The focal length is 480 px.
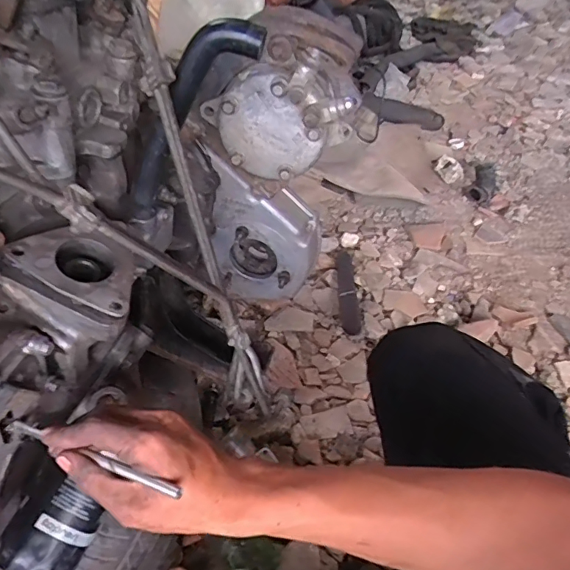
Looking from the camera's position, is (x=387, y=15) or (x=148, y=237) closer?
(x=148, y=237)

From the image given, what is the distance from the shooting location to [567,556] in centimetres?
31.3

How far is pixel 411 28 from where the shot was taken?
1.75 meters

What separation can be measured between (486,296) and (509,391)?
0.49m

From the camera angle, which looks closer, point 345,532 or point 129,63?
point 345,532

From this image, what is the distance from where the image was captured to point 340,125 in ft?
1.60

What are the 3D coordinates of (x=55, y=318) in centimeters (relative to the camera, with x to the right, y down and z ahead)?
(-18.3, 2.6, 38.1)

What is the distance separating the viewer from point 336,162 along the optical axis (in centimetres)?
116.3

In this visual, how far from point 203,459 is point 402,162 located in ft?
3.42

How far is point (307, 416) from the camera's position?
80.5 cm

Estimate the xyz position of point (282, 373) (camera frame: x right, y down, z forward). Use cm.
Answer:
(-0.5, 15.7, 85.2)

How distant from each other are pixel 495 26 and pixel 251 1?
1.21 m

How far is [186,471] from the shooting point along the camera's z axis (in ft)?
1.05

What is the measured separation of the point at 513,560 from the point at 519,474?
0.06 metres

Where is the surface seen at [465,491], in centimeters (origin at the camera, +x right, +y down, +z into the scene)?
(12.5, 14.3, 33.7)

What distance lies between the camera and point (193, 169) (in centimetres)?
56.9

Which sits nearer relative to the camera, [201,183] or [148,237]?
[148,237]

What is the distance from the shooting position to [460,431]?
1.784 ft

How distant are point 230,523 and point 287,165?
33.5 cm

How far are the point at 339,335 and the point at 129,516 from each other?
24.58 inches

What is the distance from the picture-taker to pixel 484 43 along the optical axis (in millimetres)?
1744

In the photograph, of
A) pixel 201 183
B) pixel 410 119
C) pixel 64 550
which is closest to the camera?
pixel 64 550

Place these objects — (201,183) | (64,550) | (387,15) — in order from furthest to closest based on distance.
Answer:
(387,15), (201,183), (64,550)
